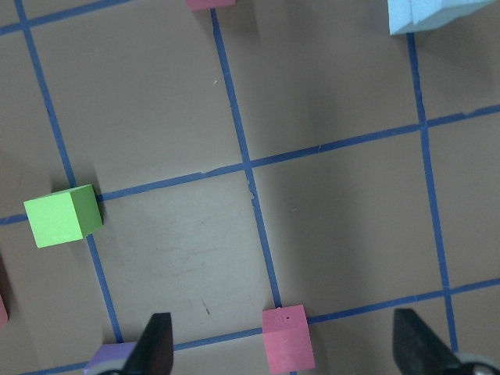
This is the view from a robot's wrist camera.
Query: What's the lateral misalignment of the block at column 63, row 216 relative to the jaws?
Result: 0.246 m left
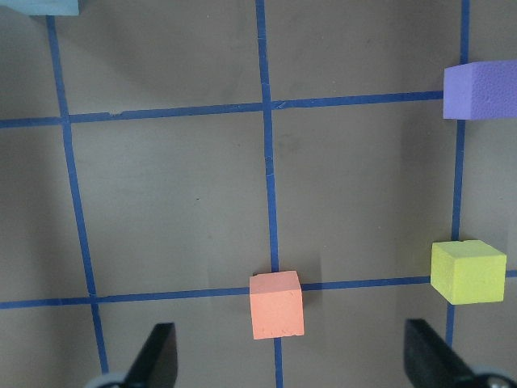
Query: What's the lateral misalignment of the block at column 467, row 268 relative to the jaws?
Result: 0.223 m right
